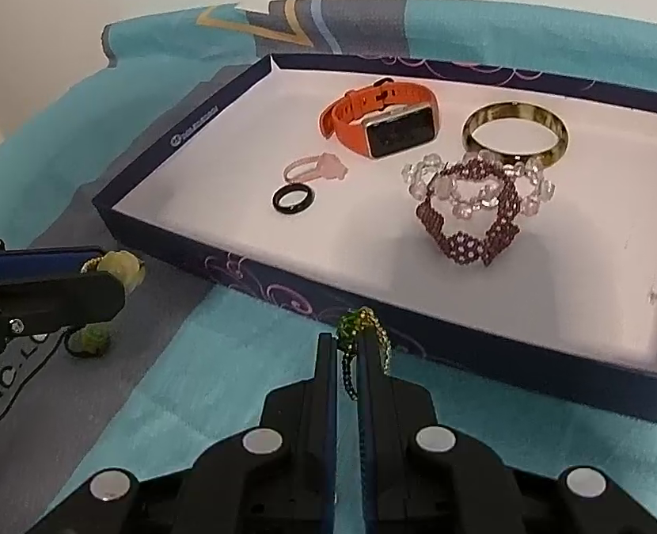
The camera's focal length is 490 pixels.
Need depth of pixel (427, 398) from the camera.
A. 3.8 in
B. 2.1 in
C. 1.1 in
A. 3.8 in

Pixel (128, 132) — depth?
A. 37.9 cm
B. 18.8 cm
A. 37.9 cm

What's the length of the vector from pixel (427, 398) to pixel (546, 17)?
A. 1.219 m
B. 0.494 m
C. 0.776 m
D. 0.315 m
D. 0.315 m

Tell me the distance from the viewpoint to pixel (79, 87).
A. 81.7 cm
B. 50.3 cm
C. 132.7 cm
B. 50.3 cm

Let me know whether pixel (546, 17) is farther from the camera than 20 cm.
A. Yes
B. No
A. Yes

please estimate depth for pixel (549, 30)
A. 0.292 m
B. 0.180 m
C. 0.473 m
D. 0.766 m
A. 0.292 m

